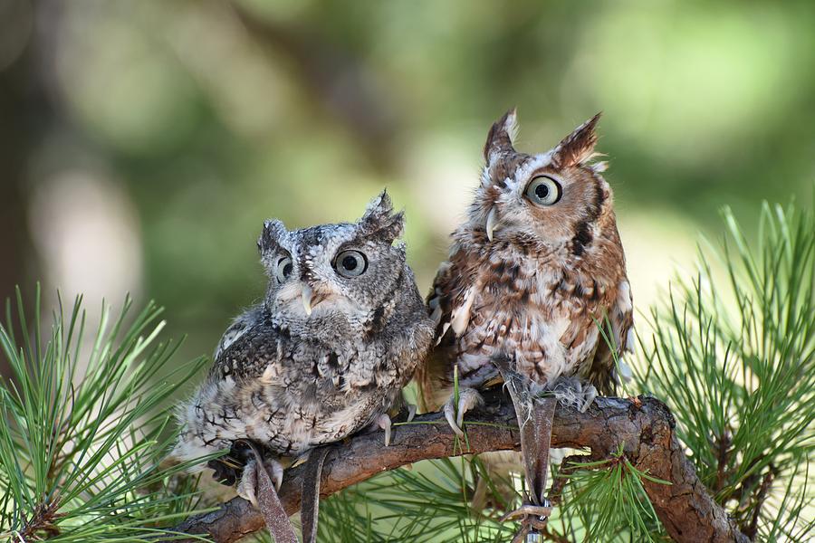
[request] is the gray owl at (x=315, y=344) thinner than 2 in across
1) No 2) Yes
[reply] 1
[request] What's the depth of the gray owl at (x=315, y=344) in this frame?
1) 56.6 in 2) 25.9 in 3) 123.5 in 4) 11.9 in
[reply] 2
